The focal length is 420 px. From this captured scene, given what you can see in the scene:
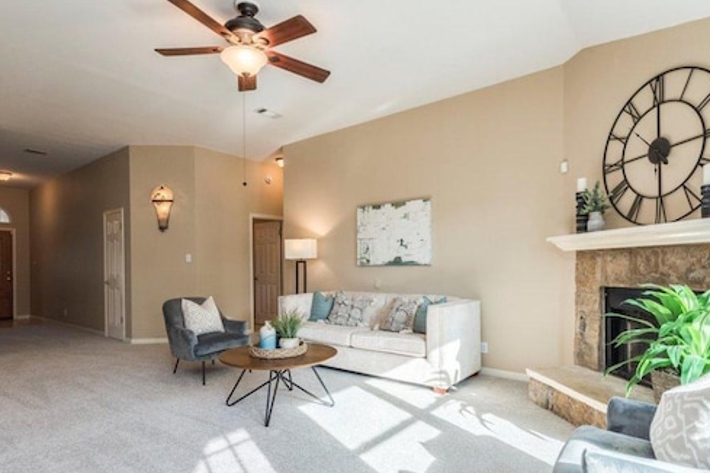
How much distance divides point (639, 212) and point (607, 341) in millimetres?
1035

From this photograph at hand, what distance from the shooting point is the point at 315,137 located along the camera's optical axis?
591cm

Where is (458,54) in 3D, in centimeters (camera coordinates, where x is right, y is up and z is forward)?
(89, 157, 375)

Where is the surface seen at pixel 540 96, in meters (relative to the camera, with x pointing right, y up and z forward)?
(1.74, 1.30, 4.04)

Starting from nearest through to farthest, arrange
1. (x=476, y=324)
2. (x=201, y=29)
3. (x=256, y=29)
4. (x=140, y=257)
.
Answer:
(x=256, y=29) < (x=201, y=29) < (x=476, y=324) < (x=140, y=257)

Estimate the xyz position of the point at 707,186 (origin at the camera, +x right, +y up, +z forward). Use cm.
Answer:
(215, 30, 262)

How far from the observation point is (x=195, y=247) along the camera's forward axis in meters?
6.29

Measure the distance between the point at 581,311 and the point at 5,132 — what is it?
7173mm

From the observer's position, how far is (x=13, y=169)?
736cm

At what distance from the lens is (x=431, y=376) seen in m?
3.66

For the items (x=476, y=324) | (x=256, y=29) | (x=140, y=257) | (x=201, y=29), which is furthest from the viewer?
(x=140, y=257)

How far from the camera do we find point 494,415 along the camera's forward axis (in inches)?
120

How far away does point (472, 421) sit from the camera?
2.92 metres

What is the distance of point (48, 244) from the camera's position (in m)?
8.26

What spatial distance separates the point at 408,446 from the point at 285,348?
1.18 metres

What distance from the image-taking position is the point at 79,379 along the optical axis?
159 inches

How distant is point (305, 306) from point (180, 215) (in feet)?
8.78

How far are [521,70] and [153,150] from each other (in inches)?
202

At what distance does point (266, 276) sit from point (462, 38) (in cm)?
519

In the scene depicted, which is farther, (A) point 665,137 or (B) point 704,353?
(A) point 665,137

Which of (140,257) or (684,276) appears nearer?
(684,276)

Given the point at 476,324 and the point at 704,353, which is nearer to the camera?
the point at 704,353

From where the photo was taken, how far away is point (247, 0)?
2833 mm
